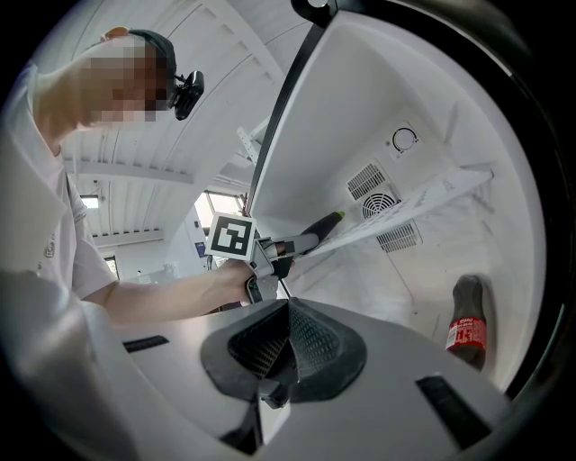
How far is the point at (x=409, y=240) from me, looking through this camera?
Close to 23.2 centimeters.
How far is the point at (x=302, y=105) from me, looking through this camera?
Close to 11.6 centimeters.
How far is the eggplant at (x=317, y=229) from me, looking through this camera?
Close to 27.1 centimeters.
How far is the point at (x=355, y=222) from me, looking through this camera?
Close to 33.2 centimeters.
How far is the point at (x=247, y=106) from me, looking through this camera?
Close to 127.8 centimeters.
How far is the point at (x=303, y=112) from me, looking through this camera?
Close to 12.6 centimeters.
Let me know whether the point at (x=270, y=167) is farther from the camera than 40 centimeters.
no
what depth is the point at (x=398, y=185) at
It's about 21.5 centimeters away.
